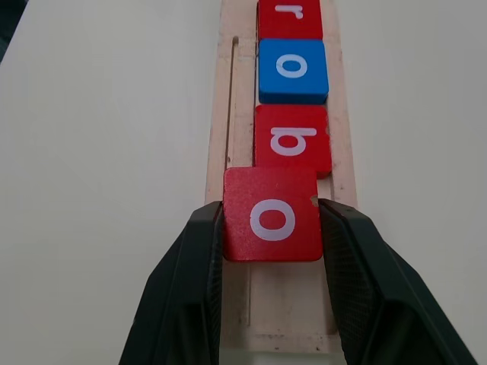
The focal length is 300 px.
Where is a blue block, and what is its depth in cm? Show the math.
Position in the image: (293, 76)
Edges: (259, 71), (326, 71)
Size in the image = 326 − 259 = 67 px
Actual size ≈ 2.7 cm
Depth = focal length × actual size ÷ size in the image = 300 × 2.7 ÷ 67 = 12.1 cm
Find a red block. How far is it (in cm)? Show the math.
Position in the image: (271, 212)
Edges: (224, 214), (318, 214)
Size in the image = 318 − 224 = 94 px
Actual size ≈ 2.9 cm
Depth = focal length × actual size ÷ size in the image = 300 × 2.9 ÷ 94 = 9.3 cm
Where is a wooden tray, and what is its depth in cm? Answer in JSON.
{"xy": [276, 309], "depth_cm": 9.8}
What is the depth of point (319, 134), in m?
0.111
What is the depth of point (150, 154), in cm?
13.2
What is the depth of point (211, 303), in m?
0.065
